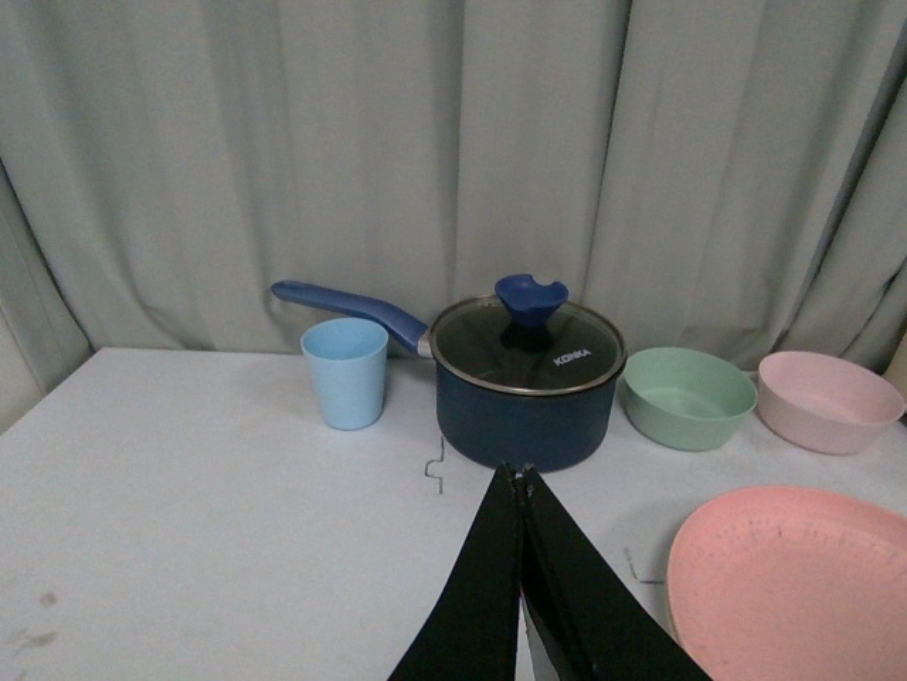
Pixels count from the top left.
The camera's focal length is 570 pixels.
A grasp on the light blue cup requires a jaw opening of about 2.6 inches.
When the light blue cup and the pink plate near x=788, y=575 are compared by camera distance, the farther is the light blue cup.
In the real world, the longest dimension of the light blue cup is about 4.1 inches.
